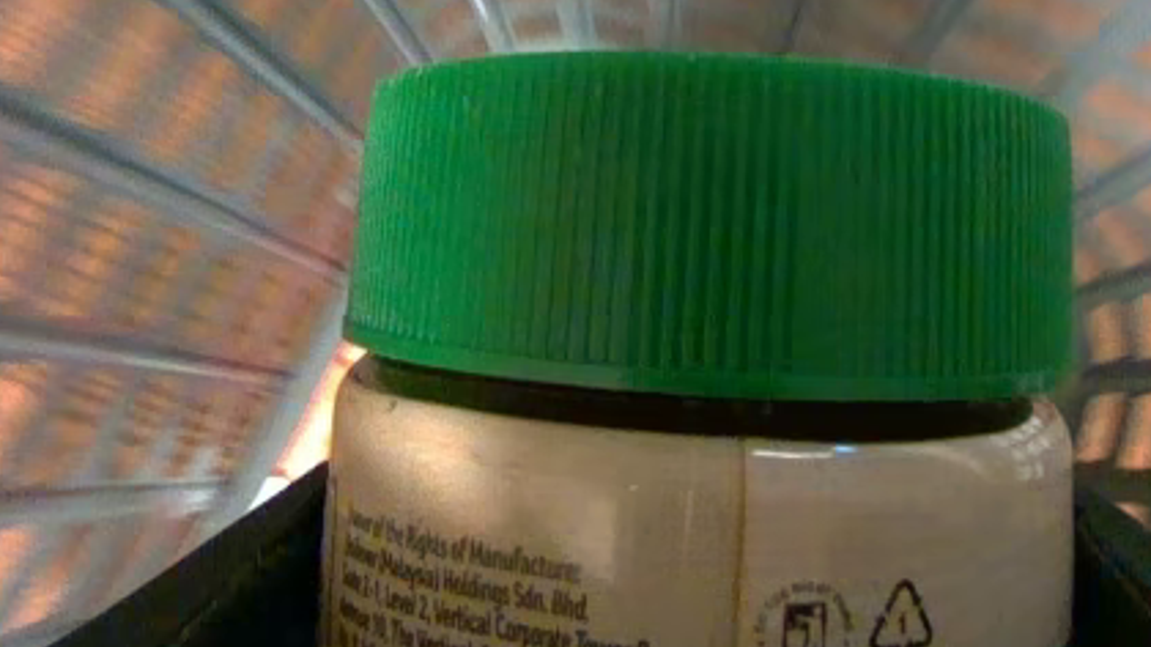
Which of the jar or the green ribbed screw cap at (670, 223) would a wiper moving downward from the image's top border reach sooner?
1) the jar 2) the green ribbed screw cap
2
Once the picture is rotated 180 degrees, which would have the larger top-origin y pixel value, the jar or the green ribbed screw cap at (670, 223)?
1) the jar 2) the green ribbed screw cap
2
